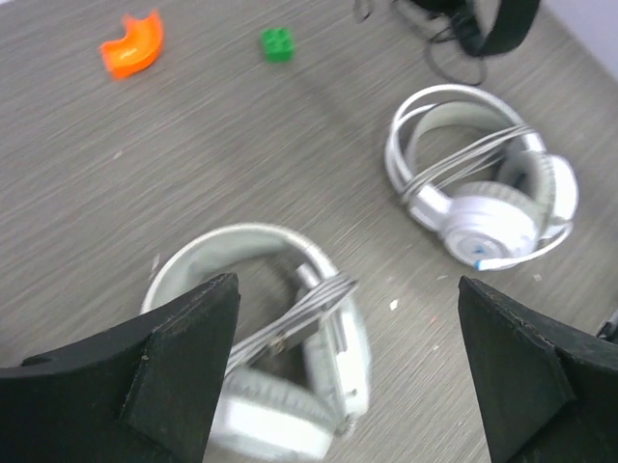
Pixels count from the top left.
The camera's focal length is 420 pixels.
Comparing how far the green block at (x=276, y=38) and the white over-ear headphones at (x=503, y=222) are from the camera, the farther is the green block.
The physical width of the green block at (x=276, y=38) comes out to 3.6 centimetres.
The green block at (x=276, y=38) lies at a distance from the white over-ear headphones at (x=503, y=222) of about 33.1 centimetres.
